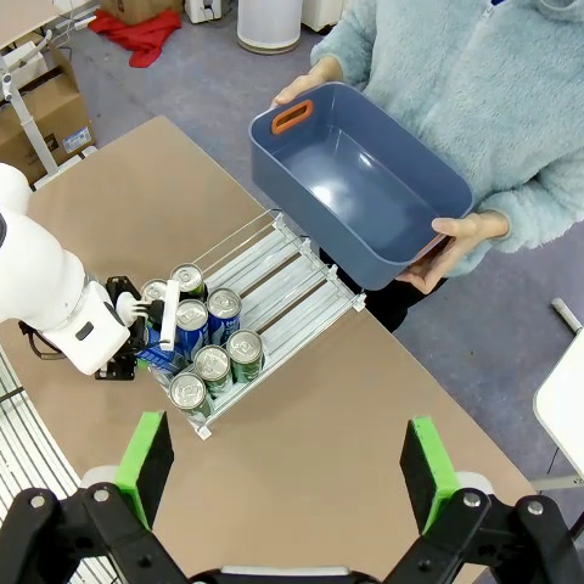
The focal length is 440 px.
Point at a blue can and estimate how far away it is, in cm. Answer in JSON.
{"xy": [223, 301], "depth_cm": 65.0}
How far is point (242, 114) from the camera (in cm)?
215.8
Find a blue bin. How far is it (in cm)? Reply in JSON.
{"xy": [366, 189], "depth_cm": 66.9}
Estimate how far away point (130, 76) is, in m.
2.28
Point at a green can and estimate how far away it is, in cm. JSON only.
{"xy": [245, 346], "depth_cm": 62.1}
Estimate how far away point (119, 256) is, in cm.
83.0
